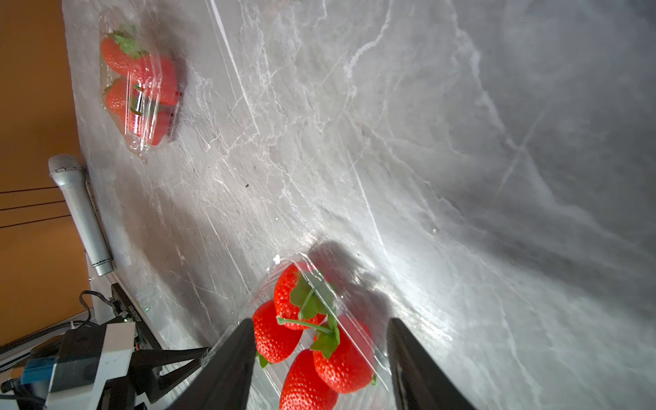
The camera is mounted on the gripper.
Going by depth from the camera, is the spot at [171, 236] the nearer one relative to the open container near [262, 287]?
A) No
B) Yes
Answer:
A
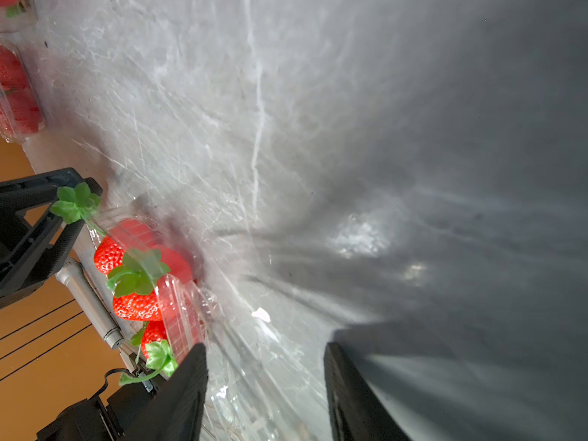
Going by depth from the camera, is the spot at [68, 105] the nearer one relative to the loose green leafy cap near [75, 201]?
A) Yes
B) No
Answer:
B
